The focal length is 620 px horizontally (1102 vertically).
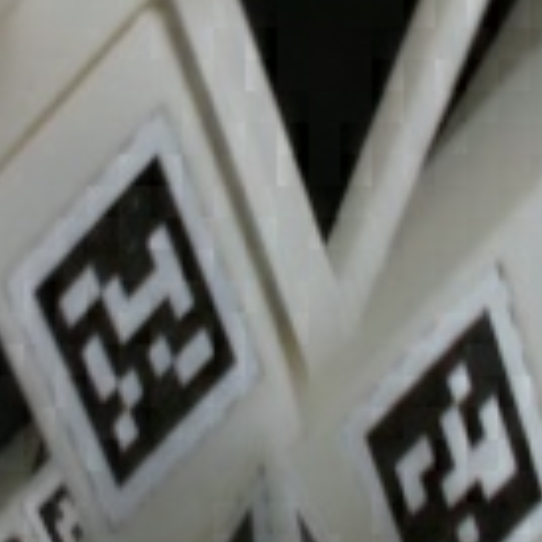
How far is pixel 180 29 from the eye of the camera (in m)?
0.081

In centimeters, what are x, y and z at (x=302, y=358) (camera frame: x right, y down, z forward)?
(0.4, 0.7, 8.9)

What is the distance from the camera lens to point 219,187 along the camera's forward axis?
80mm

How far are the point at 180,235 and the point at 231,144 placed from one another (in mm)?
10

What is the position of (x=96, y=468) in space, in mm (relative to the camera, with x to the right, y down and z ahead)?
(-23, 15, 82)

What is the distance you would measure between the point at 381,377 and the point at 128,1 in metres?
0.042

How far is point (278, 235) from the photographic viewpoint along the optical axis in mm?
85

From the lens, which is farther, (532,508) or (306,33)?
(306,33)

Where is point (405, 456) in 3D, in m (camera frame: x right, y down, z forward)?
(0.018, 0.014, 0.086)

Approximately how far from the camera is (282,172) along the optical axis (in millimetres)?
84

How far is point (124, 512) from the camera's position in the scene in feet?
0.273

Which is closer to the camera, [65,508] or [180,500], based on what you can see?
[180,500]

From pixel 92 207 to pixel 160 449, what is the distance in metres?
0.020

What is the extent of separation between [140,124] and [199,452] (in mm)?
26

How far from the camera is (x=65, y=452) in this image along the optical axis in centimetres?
8.1

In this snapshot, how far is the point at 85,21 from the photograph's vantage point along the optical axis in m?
0.073

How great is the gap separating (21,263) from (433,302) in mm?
53

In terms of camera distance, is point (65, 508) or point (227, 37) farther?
point (65, 508)

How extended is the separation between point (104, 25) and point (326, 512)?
0.046m

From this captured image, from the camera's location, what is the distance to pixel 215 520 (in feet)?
0.276

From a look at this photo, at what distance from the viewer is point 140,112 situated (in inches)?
3.00
